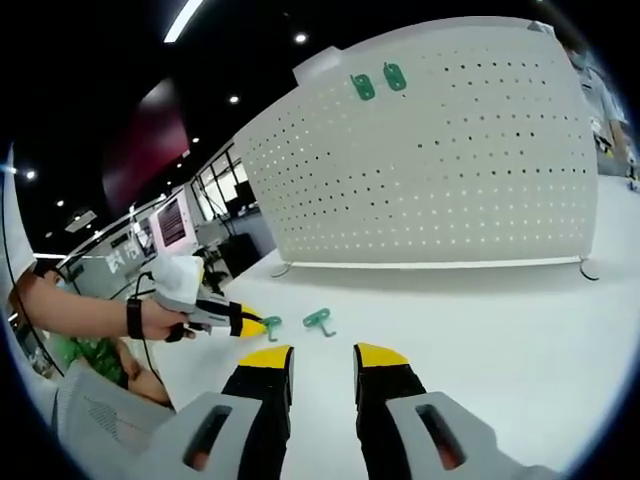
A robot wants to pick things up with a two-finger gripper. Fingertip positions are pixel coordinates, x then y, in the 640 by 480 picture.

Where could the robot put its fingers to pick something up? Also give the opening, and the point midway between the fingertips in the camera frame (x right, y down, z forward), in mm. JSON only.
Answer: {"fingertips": [[320, 333], [326, 305]], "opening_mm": 64, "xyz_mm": [0, 110, 313]}

